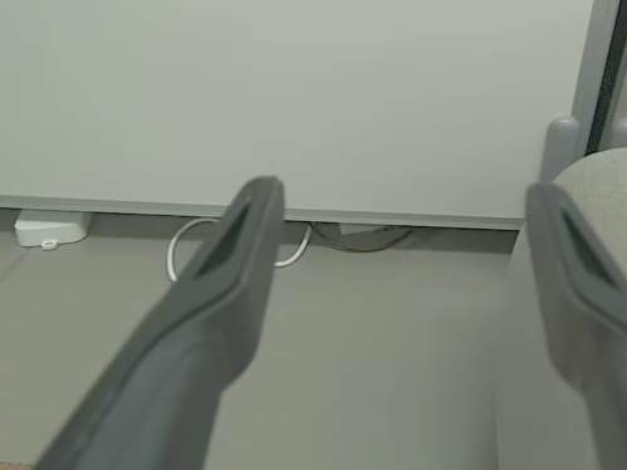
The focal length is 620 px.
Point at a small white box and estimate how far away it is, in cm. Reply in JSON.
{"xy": [45, 229], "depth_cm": 87.0}
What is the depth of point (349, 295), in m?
0.817
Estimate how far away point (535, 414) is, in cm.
38.3
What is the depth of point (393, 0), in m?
0.689
